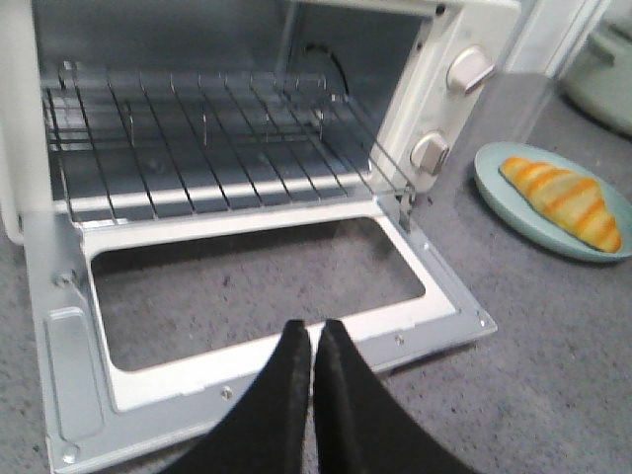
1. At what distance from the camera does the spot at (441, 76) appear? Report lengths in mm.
387
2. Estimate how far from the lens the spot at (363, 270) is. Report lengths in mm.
408
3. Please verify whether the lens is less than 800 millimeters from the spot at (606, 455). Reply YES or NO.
YES
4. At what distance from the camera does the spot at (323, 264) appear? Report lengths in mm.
403
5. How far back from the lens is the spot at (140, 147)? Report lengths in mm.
428
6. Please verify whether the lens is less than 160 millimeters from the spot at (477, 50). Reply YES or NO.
NO
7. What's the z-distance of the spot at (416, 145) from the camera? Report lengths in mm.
430
